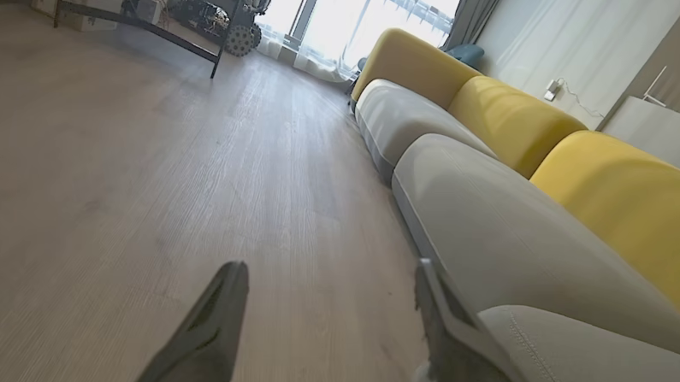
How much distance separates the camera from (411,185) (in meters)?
1.59

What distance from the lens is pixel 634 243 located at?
128.6cm

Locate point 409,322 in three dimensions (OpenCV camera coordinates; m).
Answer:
(0.176, 0.337, 1.054)

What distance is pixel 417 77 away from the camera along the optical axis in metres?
2.90

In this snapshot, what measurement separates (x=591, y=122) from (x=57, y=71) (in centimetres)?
230.5

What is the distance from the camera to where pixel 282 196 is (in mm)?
1385

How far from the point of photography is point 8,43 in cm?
146.9

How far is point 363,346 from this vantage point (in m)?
0.90

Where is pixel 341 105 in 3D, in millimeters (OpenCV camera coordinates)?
(10, -607, 3066)

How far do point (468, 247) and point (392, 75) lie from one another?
2.01m

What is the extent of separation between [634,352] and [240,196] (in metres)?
1.01

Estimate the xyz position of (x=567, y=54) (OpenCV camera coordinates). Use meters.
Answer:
(1.354, -0.815, 2.539)

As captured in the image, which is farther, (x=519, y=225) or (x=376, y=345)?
(x=519, y=225)

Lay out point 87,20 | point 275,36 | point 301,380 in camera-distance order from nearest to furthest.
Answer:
1. point 301,380
2. point 87,20
3. point 275,36

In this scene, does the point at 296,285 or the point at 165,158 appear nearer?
the point at 296,285

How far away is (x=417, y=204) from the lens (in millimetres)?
1493

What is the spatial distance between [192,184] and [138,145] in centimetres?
21.4

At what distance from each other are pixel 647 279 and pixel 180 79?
194.8 cm

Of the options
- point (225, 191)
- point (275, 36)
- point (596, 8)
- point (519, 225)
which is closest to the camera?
point (519, 225)

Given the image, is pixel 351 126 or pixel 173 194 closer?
pixel 173 194

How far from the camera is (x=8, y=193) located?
835 mm

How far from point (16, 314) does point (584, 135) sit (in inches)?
75.90

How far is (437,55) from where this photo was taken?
112.93 inches
